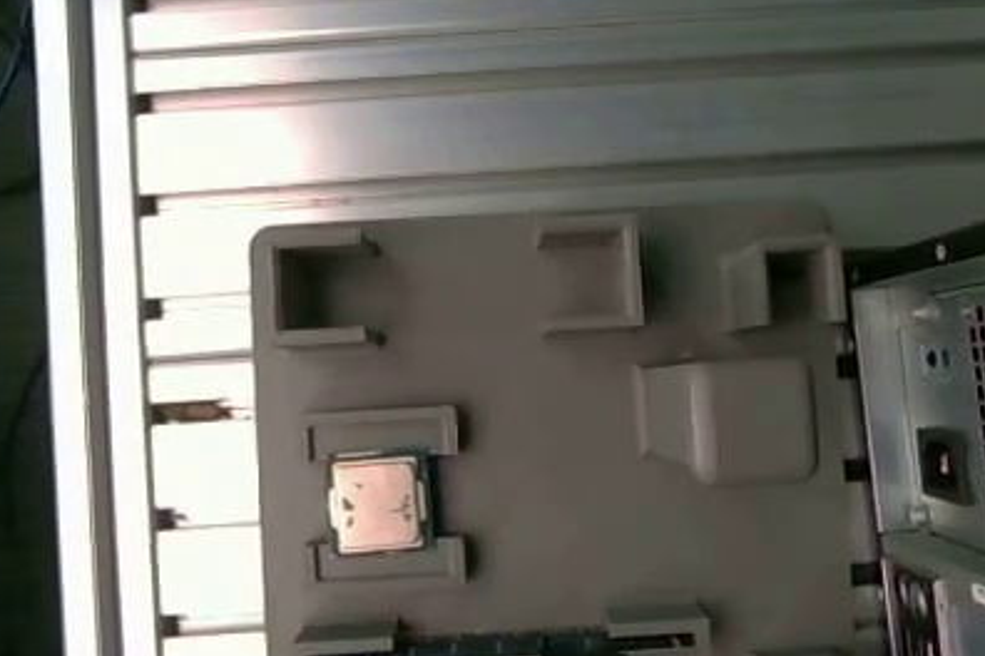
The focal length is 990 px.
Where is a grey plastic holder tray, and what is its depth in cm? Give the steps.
Pixel: (613, 391)
Endpoints: (266, 514), (862, 487)
Size in pixels = sqrt((862 - 266)^2 + (514 - 487)^2) = 597 px
Physical size: about 22.5 cm
Distance = focal length * physical size / size in pixels = 990 * 22.5 / 597 = 37.3 cm
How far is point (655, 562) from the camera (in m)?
0.366
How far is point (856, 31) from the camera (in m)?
0.386
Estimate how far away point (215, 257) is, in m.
0.376
